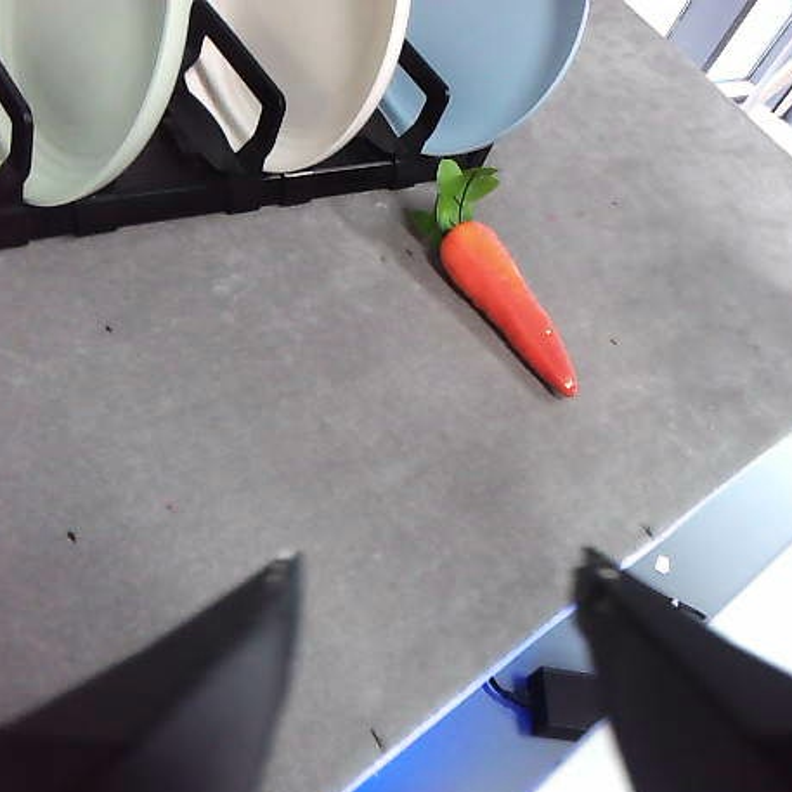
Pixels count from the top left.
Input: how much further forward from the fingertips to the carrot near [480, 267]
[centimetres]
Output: 41.4
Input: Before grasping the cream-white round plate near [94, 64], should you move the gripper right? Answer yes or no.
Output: no
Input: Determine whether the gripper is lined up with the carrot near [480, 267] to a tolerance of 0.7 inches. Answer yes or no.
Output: no
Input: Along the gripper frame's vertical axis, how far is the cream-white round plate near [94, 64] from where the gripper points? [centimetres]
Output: up by 9.9
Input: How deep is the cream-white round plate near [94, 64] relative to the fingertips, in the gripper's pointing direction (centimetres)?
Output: 32.9
